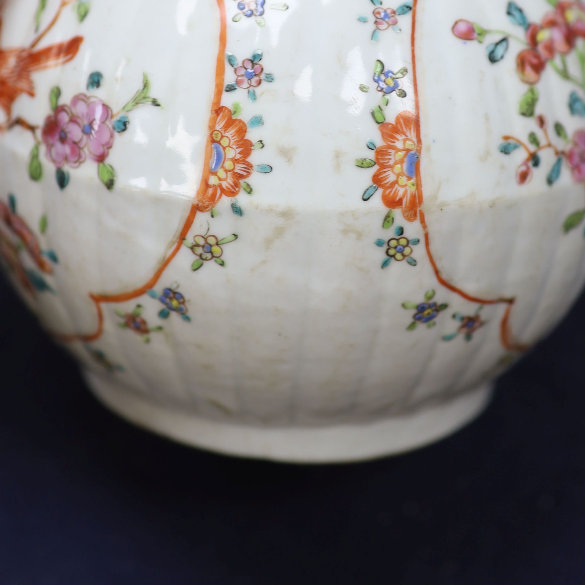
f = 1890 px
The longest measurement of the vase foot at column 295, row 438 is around 82 mm.
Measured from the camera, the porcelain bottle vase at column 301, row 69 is 367 mm away.
